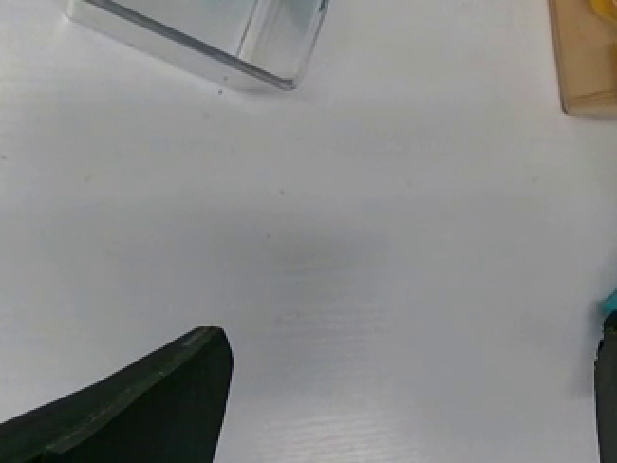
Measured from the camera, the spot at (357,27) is 0.34 m away.
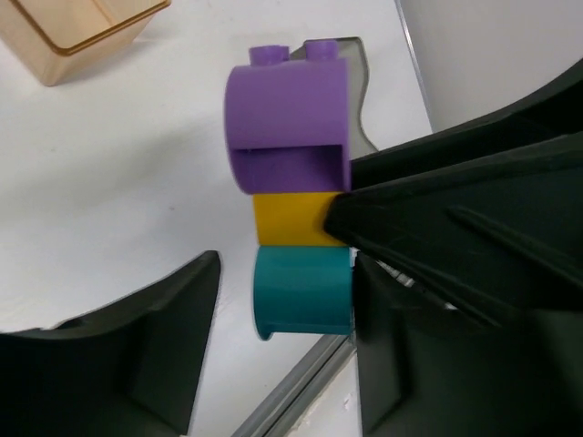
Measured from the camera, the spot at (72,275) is 0.23 m away.
